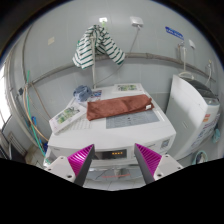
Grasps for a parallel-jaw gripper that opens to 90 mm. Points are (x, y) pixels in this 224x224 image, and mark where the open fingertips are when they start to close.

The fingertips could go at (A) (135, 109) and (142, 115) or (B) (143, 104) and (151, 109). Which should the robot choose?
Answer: B

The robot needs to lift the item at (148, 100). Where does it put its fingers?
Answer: [[142, 103], [152, 109]]

